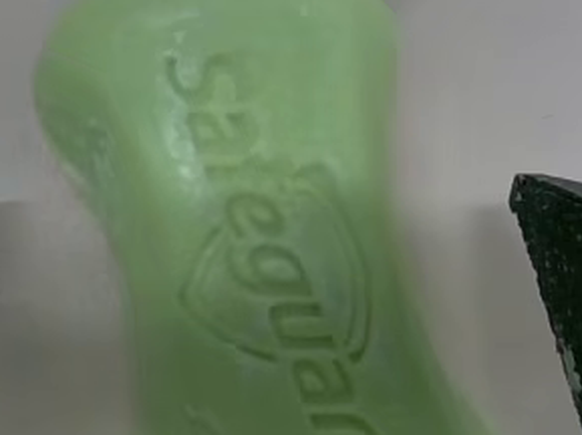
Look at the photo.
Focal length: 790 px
Which has the lower depth value, pixel (67, 284) or pixel (341, 351)?
Answer:
Going with pixel (341, 351).
What depth does the camera see pixel (83, 160) at, in millimetres?
Answer:
Somewhere near 102 mm.
How far apart are pixel (266, 109) and pixel (282, 242) in real space, point to point, in millimetres?
Answer:
The distance is about 18 mm.
How far is pixel (282, 242) from me, looking through this camera, in millimetres?
Answer:
Estimated at 93 mm.
